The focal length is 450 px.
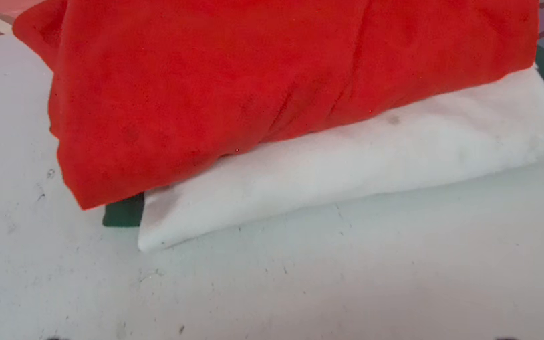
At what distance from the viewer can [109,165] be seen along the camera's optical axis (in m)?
0.18

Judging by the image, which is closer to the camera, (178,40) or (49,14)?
(178,40)

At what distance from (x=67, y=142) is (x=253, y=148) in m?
0.08

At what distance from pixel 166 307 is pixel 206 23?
12.5 cm

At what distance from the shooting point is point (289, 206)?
0.694 ft

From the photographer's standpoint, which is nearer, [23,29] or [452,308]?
[452,308]

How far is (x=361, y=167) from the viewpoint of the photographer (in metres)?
0.21

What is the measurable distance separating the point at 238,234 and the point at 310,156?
0.177 ft

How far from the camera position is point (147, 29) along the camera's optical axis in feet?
0.69

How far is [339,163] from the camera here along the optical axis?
0.21 metres

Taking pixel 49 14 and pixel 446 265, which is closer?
pixel 446 265

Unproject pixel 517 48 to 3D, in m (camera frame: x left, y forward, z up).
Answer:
(-0.129, 0.228, 0.060)

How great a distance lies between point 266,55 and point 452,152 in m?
0.10

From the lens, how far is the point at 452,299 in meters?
0.20

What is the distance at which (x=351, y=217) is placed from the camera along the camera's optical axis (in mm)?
236

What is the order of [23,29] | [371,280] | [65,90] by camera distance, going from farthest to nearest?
[23,29], [371,280], [65,90]

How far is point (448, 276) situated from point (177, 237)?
0.407ft

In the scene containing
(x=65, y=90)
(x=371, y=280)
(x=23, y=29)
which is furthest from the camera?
(x=23, y=29)

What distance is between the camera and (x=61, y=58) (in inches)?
7.83

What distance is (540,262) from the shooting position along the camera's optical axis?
0.21 m

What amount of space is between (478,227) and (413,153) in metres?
0.05

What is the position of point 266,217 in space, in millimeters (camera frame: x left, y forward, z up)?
(2, 214, -19)

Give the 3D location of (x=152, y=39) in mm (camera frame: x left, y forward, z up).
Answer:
(56, 205, 57)
